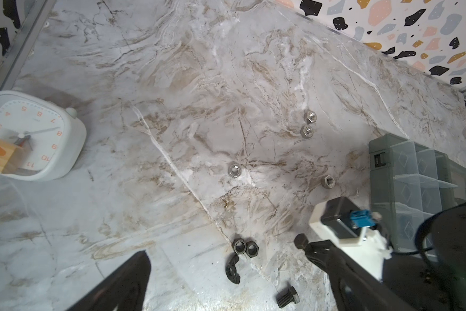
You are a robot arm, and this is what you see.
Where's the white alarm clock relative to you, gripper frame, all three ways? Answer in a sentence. Using the gripper's own axes, the move from the fingertips to the white alarm clock is 9.5 in to the left, 0.1 in up and 5.8 in forward.
